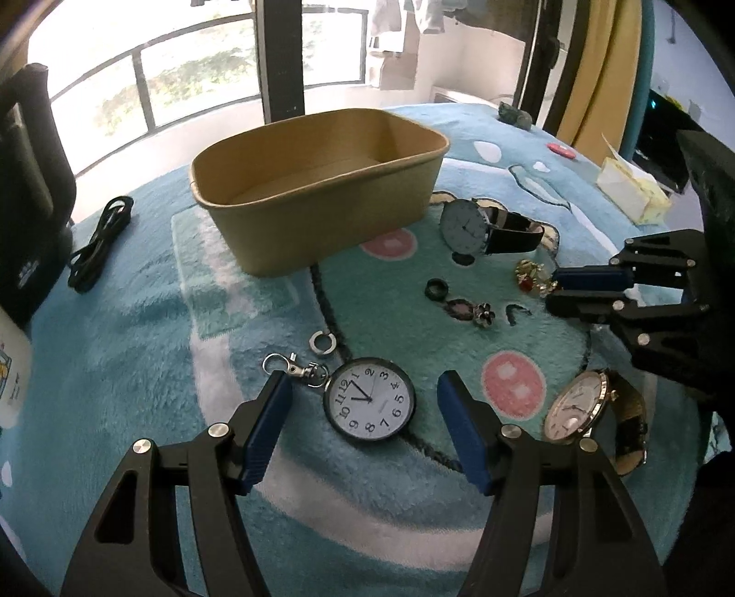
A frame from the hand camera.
The depth of the spot at pixel [388, 488] is nine centimetres.
From the lens, the spot at pixel [320, 302] is about fourteen centimetres away.
The direct distance between the spot at pixel [293, 106] and the spot at pixel [192, 244] works out to thirty-six centimetres.
Checking the spot at pixel [371, 369] against the spot at pixel [192, 244], the farther from the camera turns out to be the spot at pixel [192, 244].
Looking through the camera, the spot at pixel [293, 106] is about thirty-eight centimetres away.
